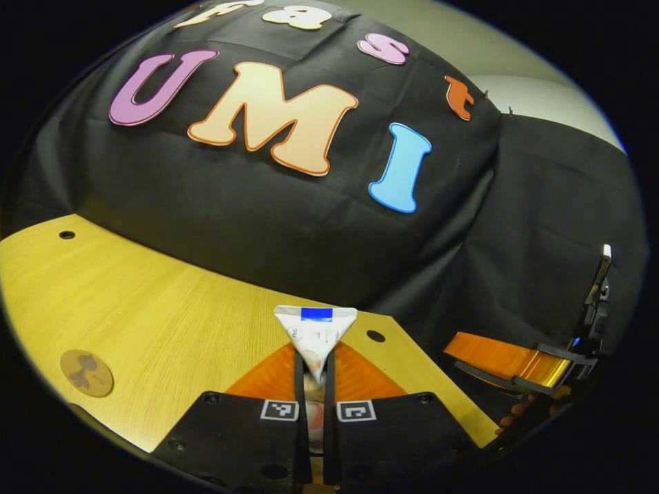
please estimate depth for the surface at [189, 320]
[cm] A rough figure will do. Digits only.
31
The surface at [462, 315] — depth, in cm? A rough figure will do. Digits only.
64
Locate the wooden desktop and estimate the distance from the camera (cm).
[155, 315], 27 centimeters
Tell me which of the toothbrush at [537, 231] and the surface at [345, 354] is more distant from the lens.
no toothbrush visible
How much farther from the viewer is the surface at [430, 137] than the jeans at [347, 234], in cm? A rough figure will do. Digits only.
jeans not found
